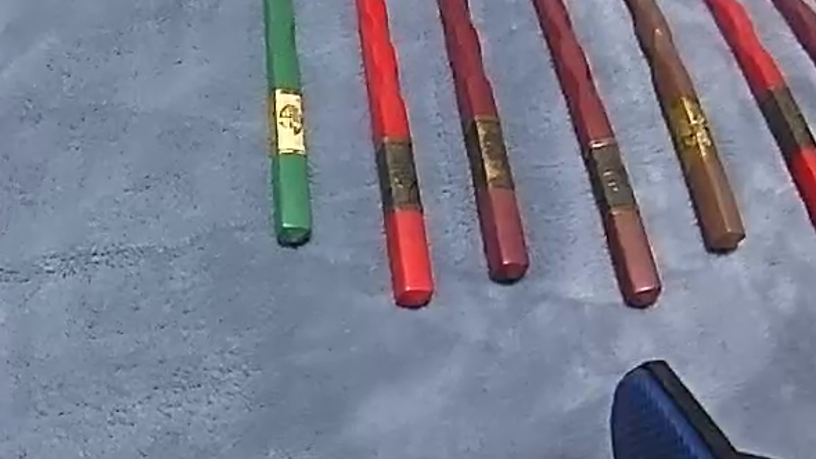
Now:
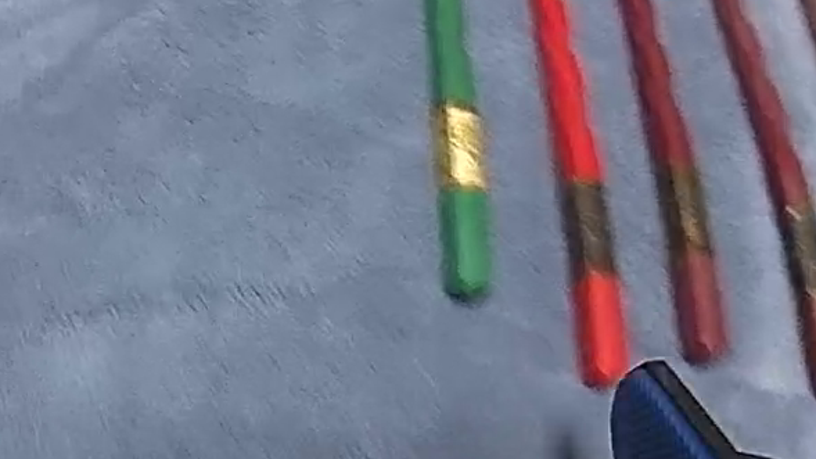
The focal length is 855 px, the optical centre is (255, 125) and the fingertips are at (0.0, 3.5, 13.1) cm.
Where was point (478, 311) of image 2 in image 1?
[303, 252]
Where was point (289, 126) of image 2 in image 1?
[151, 124]
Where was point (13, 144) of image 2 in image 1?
out of view
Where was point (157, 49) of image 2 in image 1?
[45, 75]
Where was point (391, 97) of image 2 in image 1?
[235, 92]
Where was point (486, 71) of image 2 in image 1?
[314, 62]
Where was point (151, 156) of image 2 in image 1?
[42, 158]
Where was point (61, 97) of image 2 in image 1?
out of view
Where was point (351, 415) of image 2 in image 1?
[197, 342]
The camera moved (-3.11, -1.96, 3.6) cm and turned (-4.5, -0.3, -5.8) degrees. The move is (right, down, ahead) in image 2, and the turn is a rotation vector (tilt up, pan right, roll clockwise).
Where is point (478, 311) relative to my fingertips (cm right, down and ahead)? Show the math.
In image 1: (303, 252)
Lens distortion: small
With the camera's turn undone = (303, 252) rotated by (4.5, 0.3, 5.8) degrees = (297, 189)
Shift in x = 297 - 478 = -181 px
Pixels from centre = 297 - 255 = 42 px
Depth = (focal length * move right - pixels from centre * move ahead) / shift = (855 * (-3.11) - 42 * 3.6) / (-181) = (-2659.05 - 151.2) / (-181) = -2810.25 / (-181) = 15.5 cm
Right of the camera ≈ 4.2 cm
Down from the camera ≈ 3.5 cm
Offset = (right, down, depth) - fingertips = (4.2, 3.5, 15.5) - (0.0, 3.5, 13.1) = (4.2, 0.0, 2.4) cm
Between the fingers? no
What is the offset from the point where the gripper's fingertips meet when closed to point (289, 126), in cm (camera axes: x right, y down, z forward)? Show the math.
In image 1: (151, 124)
Lens distortion: small
With the camera's turn undone = (151, 124) rotated by (4.5, 0.3, 5.8) degrees = (159, 47)
Shift in x = 159 - 289 = -130 px
Pixels from centre = 159 - 255 = -96 px
Depth = (focal length * move right - pixels from centre * move ahead) / shift = (855 * (-3.11) - (-96) * 3.6) / (-130) = (-2659.05 - (-345.6)) / (-130) = -2313.45 / (-130) = 17.8 cm
Right of the camera = (x - centre x) * depth / focal length = (289 - 255) * 17.8 / 855 = 0.7 cm
Down from the camera = (y - centre y) * depth / focal length = (126 - 125) * 17.8 / 855 = 0.0 cm
Offset = (right, down, depth) - fingertips = (0.7, 0.0, 17.8) - (0.0, 3.5, 13.1) = (0.7, -3.5, 4.7) cm
Between the fingers? no
